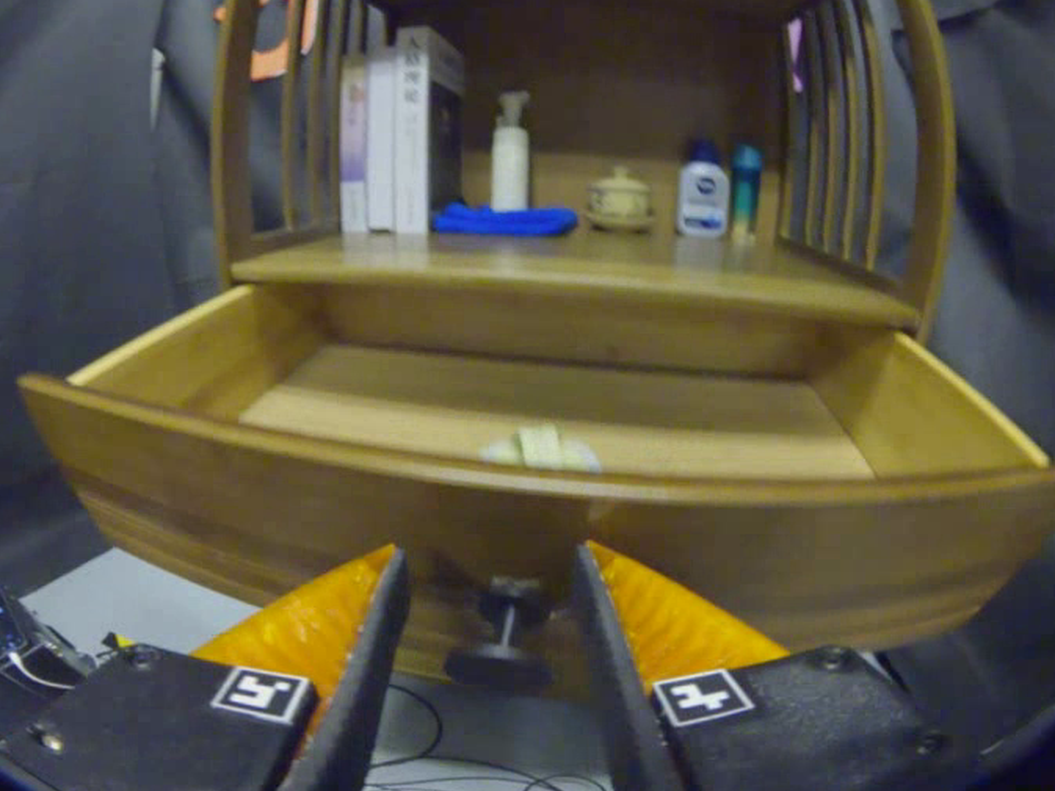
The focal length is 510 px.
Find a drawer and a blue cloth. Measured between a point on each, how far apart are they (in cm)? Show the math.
Drawer: pixel (715, 403), depth ≈ 40.2 cm
Blue cloth: pixel (521, 223), depth ≈ 51.7 cm
Difference in the image plane ≈ 26.2 cm
Depth difference = 51.7 − 40.2 = 11.5 cm
Total distance = √(difference in the image plane² + depth difference²) = √(26.2² + 11.5²) = 28.6 cm
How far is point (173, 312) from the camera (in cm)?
102.6
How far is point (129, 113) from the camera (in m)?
0.768
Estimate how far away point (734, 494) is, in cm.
11.9
